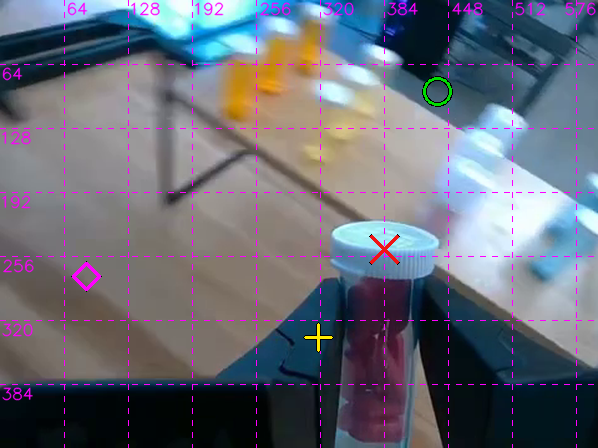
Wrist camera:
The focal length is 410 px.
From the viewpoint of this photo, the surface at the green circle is 260.4 cm away.
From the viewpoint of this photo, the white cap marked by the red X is 8.9 cm away.
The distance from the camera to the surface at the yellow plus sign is 7.1 cm.
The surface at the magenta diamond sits 38.1 cm from the camera.
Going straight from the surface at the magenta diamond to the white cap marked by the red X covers 36.1 cm.
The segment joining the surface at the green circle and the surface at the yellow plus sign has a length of 284.3 cm.
